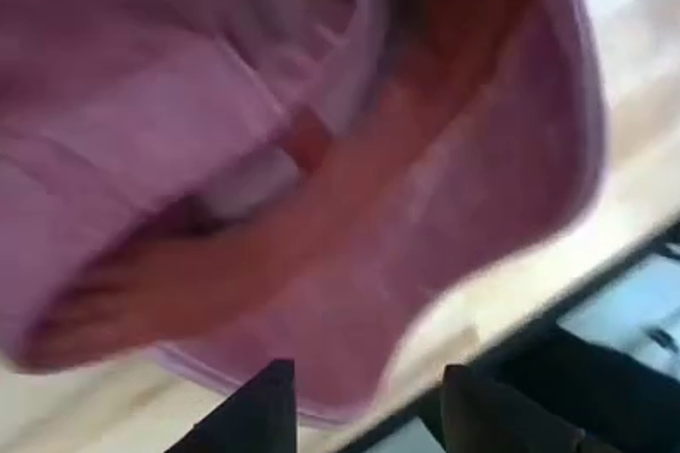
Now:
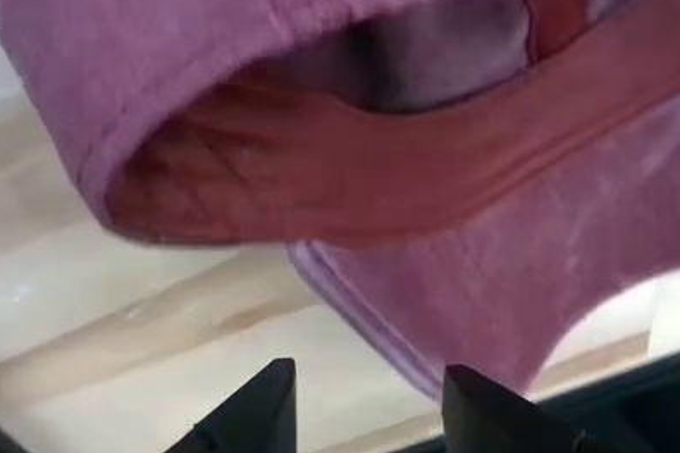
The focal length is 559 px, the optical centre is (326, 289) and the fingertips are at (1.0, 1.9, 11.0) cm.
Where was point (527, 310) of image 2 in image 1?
[359, 337]
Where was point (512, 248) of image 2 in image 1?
[329, 298]
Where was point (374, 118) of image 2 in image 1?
[199, 240]
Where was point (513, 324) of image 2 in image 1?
[348, 350]
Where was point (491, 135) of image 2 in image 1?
[283, 228]
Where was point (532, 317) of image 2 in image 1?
[366, 341]
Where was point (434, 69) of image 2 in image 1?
[235, 198]
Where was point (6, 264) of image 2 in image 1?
out of view
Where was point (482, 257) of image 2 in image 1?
[306, 311]
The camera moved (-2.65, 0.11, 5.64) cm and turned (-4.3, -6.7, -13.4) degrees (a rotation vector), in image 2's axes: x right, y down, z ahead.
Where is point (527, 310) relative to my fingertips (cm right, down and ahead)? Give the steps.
Match in image 1: (359, 337)
Lens distortion: small
Corrected for the turn = (359, 337) rotated by (4.3, 6.7, 13.4) degrees = (417, 310)
Disparity in x = 417 - 527 = -110 px
Pixels from centre = 417 - 326 = 91 px
Depth = (focal length * move right - pixels from centre * move ahead) / disparity = (559 * (-2.65) - 91 * 5.64) / (-110) = (-1481.35 - 513.24) / (-110) = -1994.59 / (-110) = 18.1 cm
Right of the camera = (x - centre x) * depth / focal length = (527 - 326) * 18.1 / 559 = 6.5 cm
Down from the camera = (y - centre y) * depth / focal length = (310 - 289) * 18.1 / 559 = 0.7 cm
Offset = (right, down, depth) - fingertips = (6.5, 0.7, 18.1) - (1.0, 1.9, 11.0) = (5.5, -1.2, 7.1) cm
Would the fingertips close on that exact spot? no
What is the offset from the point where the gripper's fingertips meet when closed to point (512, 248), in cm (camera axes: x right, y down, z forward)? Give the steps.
Match in image 1: (329, 298)
Lens distortion: small
Corrected for the turn = (329, 298) rotated by (4.3, 6.7, 13.4) degrees = (397, 264)
Disparity in x = 397 - 512 = -115 px
Pixels from centre = 397 - 326 = 71 px
Depth = (focal length * move right - pixels from centre * move ahead) / disparity = (559 * (-2.65) - 71 * 5.64) / (-115) = (-1481.35 - 400.44) / (-115) = -1881.79 / (-115) = 16.4 cm
Right of the camera = (x - centre x) * depth / focal length = (512 - 326) * 16.4 / 559 = 5.5 cm
Down from the camera = (y - centre y) * depth / focal length = (248 - 289) * 16.4 / 559 = -1.2 cm
Offset = (right, down, depth) - fingertips = (5.5, -1.2, 16.4) - (1.0, 1.9, 11.0) = (4.5, -3.1, 5.4) cm
Would the fingertips close on that exact spot? no
